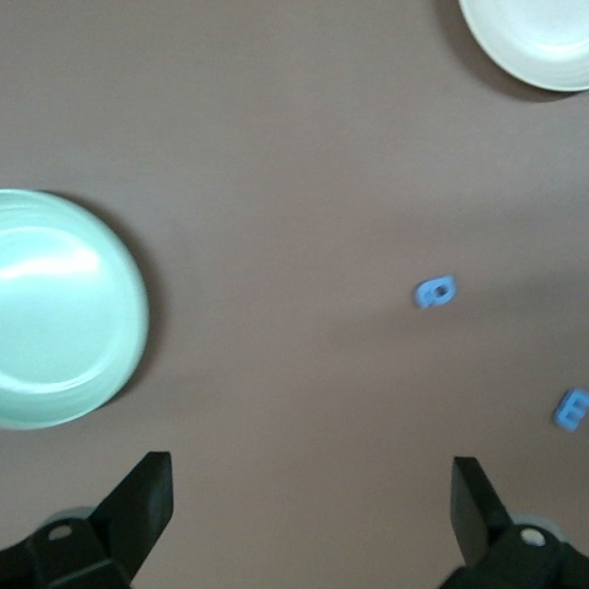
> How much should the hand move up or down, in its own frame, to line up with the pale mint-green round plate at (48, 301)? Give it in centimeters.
up: 4.0 centimeters
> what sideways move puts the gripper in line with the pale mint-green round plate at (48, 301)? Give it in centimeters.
left: 24.3 centimeters
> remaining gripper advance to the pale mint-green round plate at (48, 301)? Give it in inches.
9.7 inches
